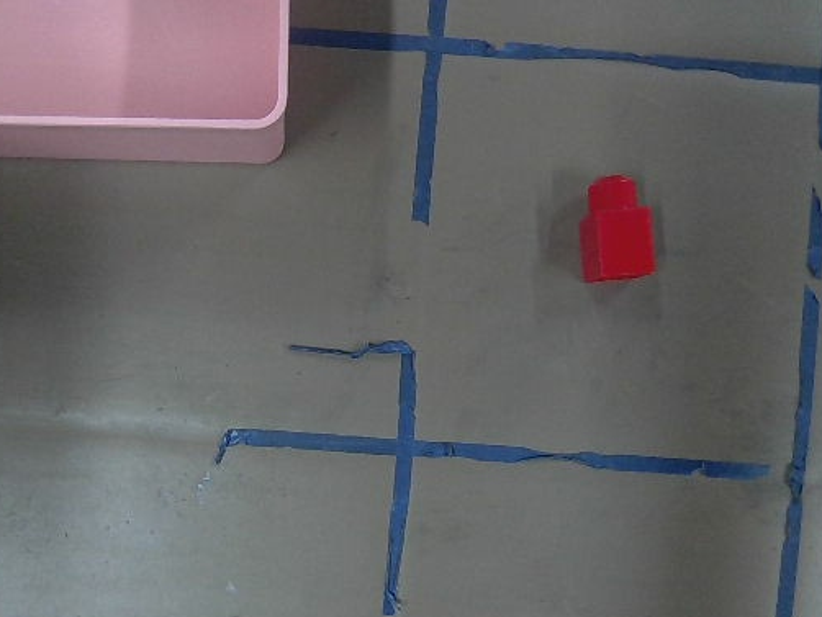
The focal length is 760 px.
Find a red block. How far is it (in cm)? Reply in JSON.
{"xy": [618, 225], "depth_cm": 42.1}
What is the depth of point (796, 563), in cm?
46.1
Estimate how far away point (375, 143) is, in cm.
45.0
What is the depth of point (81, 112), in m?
0.45
